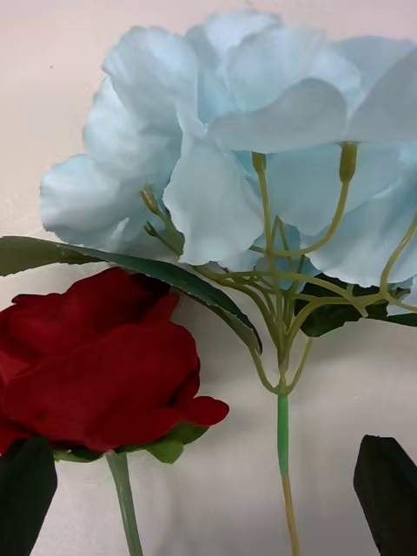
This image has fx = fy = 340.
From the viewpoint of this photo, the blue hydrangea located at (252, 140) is 0.073 metres away.
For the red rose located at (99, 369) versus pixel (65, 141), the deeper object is pixel (65, 141).
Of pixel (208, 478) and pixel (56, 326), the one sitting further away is pixel (208, 478).
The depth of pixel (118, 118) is 0.099 metres.
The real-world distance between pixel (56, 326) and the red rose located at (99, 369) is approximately 0.020 metres.
